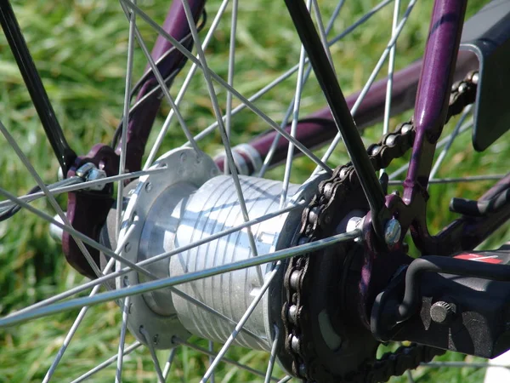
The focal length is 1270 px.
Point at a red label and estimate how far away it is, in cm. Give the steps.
Pixel: (479, 258)
Opposite edges: (453, 257), (501, 260)
Size in the image = sqrt((501 - 453)^2 + (260 - 257)^2) = 48 px
Actual size: about 2.5 cm
Distance = focal length * actual size / size in the image = 1270 * 2.5 / 48 = 66.1 cm
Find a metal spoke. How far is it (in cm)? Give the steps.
Pixel: (154, 260)
Opposite edges: (8, 316), (302, 203)
Size in the image = sqrt((302 - 8)^2 + (316 - 203)^2) = 315 px
Actual size: about 14.8 cm
Distance = focal length * actual size / size in the image = 1270 * 14.8 / 315 = 59.7 cm
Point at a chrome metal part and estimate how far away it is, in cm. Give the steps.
Pixel: (199, 220)
Opposite edges: (201, 335), (211, 160)
Size in the image = sqrt((211 - 201)^2 + (335 - 160)^2) = 175 px
Actual size: about 9.2 cm
Distance = focal length * actual size / size in the image = 1270 * 9.2 / 175 = 66.8 cm
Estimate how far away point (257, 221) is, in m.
0.632
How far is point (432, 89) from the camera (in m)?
0.649
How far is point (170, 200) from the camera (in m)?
0.684
